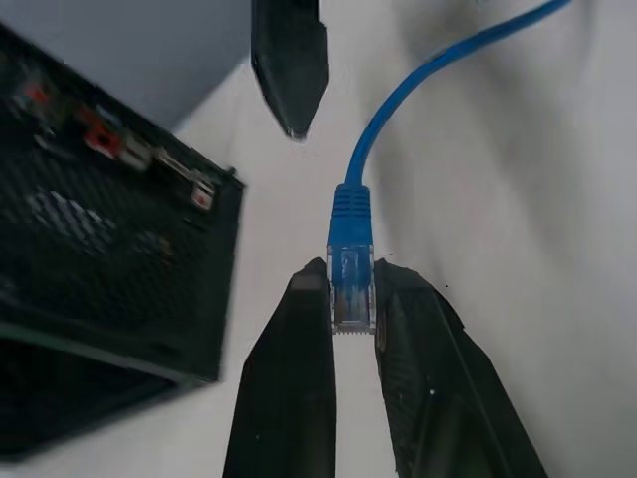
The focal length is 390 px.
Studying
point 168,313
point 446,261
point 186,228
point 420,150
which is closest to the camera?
point 446,261

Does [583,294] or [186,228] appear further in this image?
[186,228]

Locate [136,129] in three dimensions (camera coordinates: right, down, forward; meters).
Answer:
(-0.134, -0.083, 0.289)

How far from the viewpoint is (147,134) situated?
0.295 meters

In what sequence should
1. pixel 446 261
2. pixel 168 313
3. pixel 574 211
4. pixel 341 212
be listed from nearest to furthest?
1. pixel 341 212
2. pixel 574 211
3. pixel 446 261
4. pixel 168 313

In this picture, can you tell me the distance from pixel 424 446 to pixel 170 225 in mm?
253

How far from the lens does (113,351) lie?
0.214m

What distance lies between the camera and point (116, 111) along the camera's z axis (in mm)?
281

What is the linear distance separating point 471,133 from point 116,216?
0.215 metres

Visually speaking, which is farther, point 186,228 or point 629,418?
point 186,228

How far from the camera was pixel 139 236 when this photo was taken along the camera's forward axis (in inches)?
10.08

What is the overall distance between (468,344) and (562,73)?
16.0 cm

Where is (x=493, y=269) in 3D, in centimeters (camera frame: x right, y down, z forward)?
(7.0, 1.1, 15.6)

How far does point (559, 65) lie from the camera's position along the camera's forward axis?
0.173m

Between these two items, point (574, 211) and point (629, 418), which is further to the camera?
point (574, 211)

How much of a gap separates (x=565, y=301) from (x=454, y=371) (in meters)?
0.093

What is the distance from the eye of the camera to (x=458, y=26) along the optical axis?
23.5 centimetres

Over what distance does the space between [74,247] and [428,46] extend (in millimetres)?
246

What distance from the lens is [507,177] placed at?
0.169m

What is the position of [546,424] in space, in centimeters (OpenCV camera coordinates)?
(7.1, 5.7, 12.0)

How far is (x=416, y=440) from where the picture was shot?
0.205 feet

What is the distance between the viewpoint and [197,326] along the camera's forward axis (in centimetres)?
25.9

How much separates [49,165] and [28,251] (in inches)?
2.30
